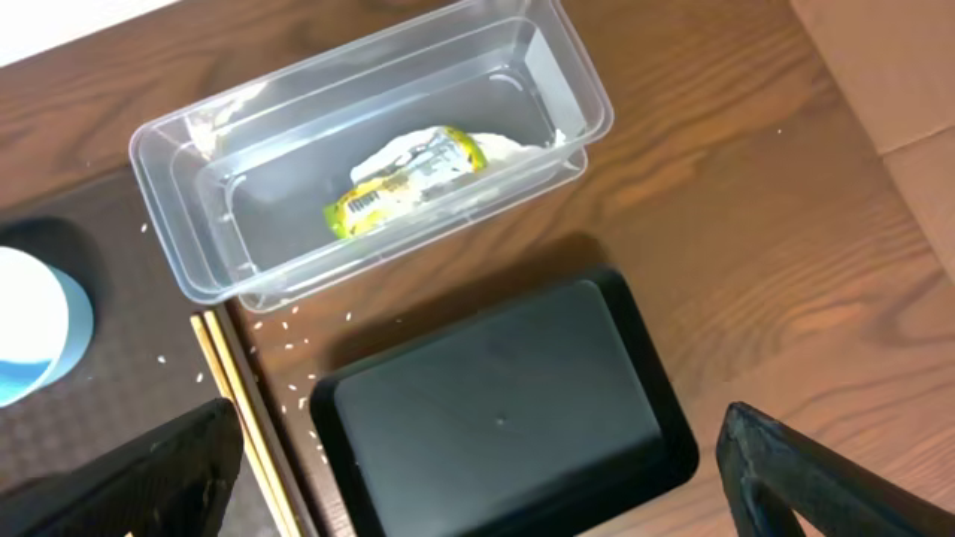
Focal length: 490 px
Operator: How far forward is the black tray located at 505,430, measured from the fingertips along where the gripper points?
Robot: 24.1cm.
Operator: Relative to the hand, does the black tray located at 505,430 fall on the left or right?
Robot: Right.
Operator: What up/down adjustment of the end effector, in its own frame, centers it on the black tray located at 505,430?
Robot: Down by 22.4cm.
